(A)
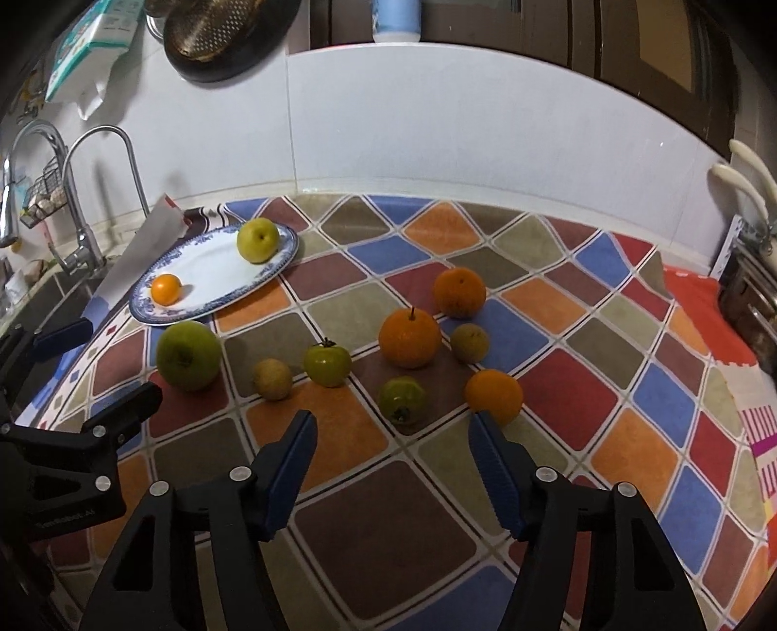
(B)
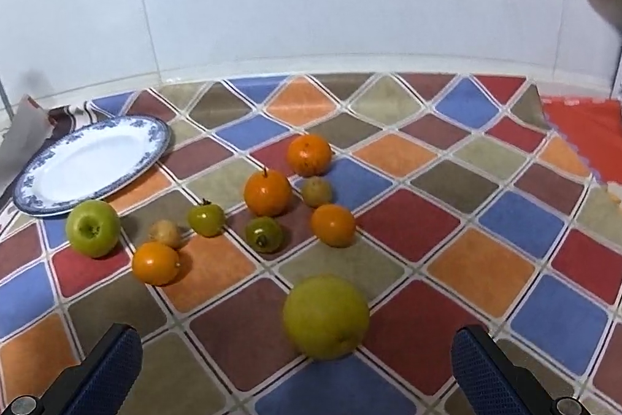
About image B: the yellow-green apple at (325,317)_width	5.0 centimetres
